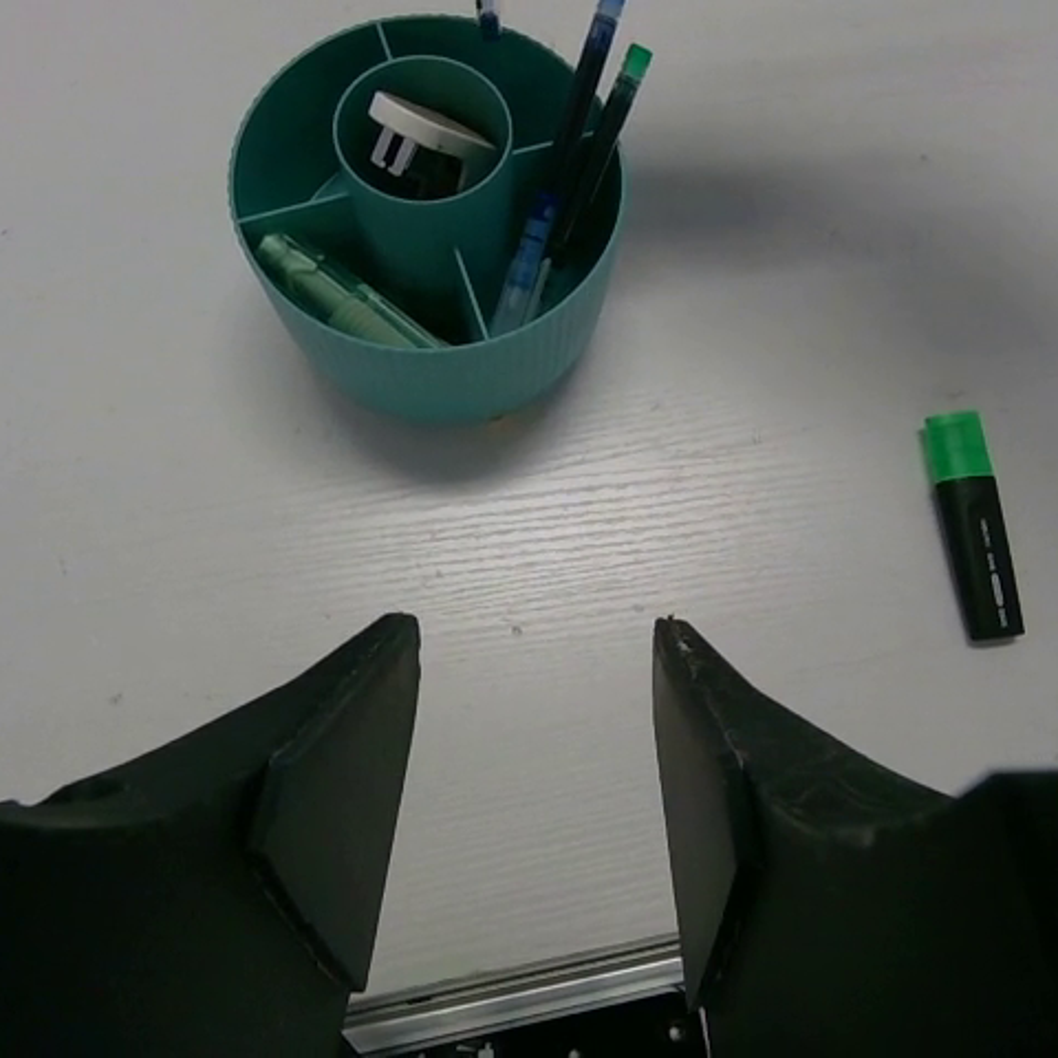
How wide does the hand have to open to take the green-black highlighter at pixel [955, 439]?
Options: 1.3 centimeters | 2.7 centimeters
2.7 centimeters
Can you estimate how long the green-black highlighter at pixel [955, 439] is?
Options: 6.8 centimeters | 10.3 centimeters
10.3 centimeters
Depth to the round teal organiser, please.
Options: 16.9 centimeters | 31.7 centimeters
31.7 centimeters
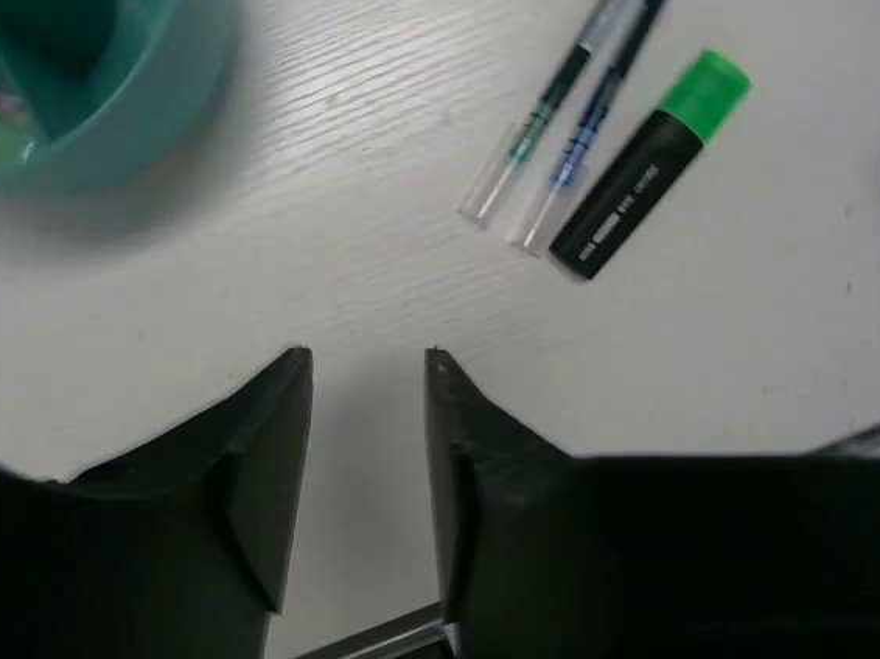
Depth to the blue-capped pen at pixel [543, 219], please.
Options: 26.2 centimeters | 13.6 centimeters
26.2 centimeters
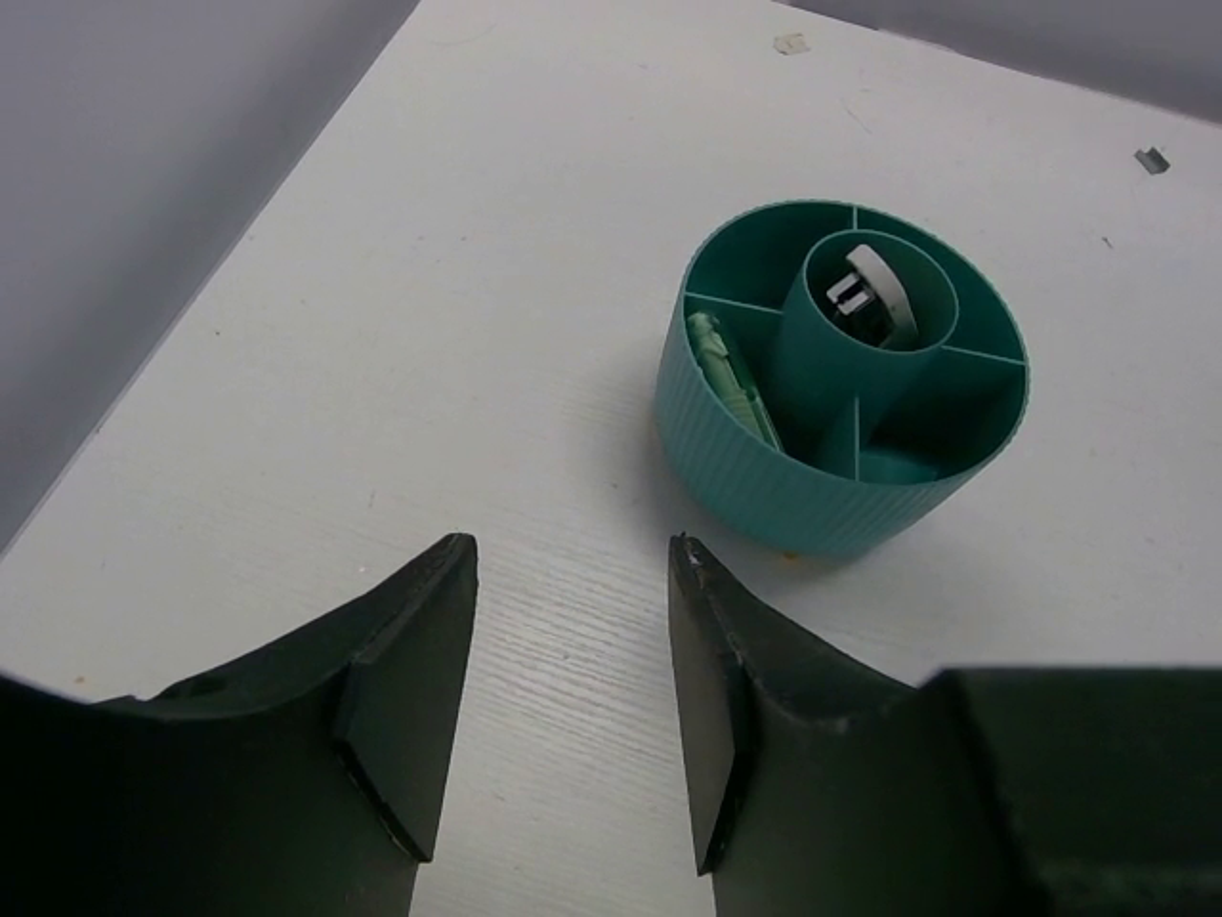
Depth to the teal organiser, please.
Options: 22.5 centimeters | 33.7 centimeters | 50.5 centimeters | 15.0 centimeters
33.7 centimeters
